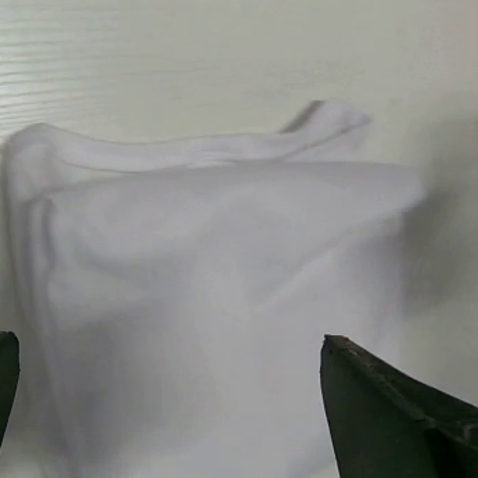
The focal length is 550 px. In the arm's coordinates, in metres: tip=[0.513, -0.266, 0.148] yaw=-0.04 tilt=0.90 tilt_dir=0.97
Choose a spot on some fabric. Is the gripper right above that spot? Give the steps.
Fabric: at (189, 269)
Going straight down, the gripper lands at: (37, 290)
Offset right in the image ≈ 0.083 m
Offset up in the image ≈ 0.002 m
Image right, in the arm's axes = (cos(yaw), sin(yaw)) = (cos(-0.04), sin(-0.04)) = (0.999, -0.040)
Image up, in the arm's axes = (-sin(yaw), cos(yaw)) = (0.040, 0.999)
Move = offset right · image right + offset up · image up = 0.083 · (0.999, -0.040) + 0.002 · (0.040, 0.999) = (0.083, -0.001) m
New position = tip + move = (0.513, -0.266) + (0.083, -0.001) = (0.596, -0.267) m
Length of the move = √(0.083² + (-0.001)²) = 0.083 m
Lined up (within 0.02 m)? 0.083 ≥ 0.02, so no
